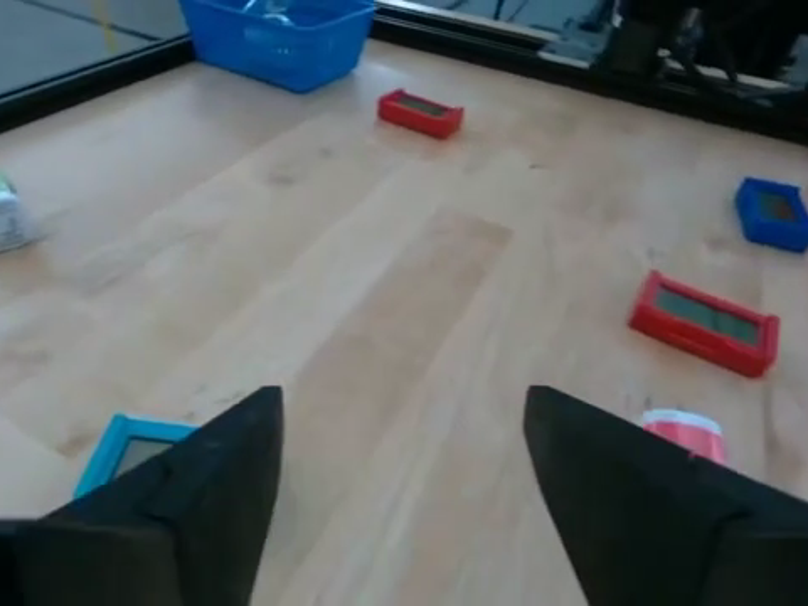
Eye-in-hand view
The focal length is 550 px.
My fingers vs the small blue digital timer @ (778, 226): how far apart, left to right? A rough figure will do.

Right: 26 centimeters.

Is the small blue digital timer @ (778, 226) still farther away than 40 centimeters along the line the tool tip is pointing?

No.

